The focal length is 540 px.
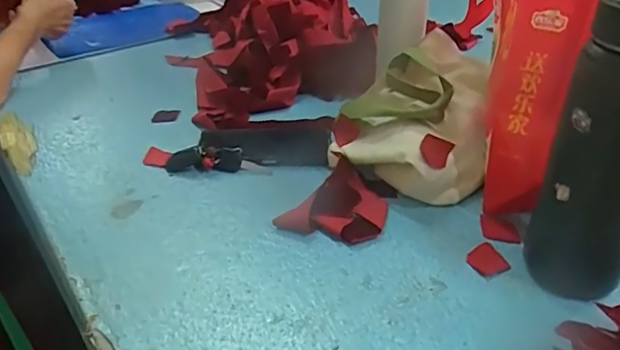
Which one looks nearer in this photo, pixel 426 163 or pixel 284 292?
pixel 284 292

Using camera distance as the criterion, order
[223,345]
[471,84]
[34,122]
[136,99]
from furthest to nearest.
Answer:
[136,99]
[34,122]
[471,84]
[223,345]

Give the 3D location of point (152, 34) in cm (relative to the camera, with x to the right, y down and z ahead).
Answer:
(-31.8, -28.2, 108.2)

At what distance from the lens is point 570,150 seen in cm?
40.5

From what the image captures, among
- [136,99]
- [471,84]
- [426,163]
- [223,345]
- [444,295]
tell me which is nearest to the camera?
[223,345]

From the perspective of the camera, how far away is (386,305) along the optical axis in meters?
0.453

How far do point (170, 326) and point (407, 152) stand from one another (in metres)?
0.284

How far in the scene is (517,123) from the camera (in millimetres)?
511

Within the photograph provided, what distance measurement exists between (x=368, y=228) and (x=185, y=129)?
0.320 metres

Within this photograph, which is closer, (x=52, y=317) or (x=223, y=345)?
(x=223, y=345)

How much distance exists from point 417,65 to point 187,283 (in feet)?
1.310

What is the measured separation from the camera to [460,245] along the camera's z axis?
0.521m

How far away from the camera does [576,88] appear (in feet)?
1.283

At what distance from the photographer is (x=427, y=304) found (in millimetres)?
454

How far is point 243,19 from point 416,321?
644mm

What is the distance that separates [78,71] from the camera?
903mm

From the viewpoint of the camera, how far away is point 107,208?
571 mm

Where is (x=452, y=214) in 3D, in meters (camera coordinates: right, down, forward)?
(0.149, 0.042, 0.564)

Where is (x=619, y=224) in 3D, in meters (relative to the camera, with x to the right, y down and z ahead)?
(0.238, 0.038, 0.413)

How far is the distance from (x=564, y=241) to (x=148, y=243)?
1.229ft

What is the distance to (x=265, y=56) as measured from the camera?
0.867 metres

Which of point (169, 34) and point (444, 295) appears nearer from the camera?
point (444, 295)

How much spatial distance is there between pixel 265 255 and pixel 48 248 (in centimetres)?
20.7
